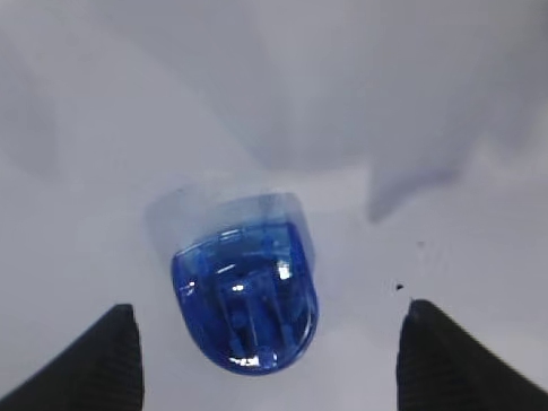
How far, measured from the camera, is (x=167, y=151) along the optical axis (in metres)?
0.151

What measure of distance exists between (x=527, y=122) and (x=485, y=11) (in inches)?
1.29

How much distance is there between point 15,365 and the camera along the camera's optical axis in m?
0.169

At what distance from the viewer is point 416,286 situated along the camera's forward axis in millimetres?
169

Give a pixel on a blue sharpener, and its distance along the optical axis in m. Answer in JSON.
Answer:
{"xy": [246, 302], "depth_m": 0.150}

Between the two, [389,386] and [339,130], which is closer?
[339,130]

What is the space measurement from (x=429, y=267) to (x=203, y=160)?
0.074 m

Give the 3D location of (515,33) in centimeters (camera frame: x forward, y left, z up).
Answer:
(14.7, -6.4, 4.5)

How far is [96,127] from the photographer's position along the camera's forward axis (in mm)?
147

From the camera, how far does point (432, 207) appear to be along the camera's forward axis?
0.161 meters

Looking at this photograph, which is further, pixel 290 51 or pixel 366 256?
pixel 366 256

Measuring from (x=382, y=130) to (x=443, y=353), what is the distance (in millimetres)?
74

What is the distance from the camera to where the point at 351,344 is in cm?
17.4

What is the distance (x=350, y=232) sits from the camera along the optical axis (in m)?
0.162

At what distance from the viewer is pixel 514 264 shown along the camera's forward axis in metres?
0.168

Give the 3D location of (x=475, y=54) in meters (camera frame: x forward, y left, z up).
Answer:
(0.148, -0.053, 0.040)

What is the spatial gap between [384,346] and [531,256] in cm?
5.2
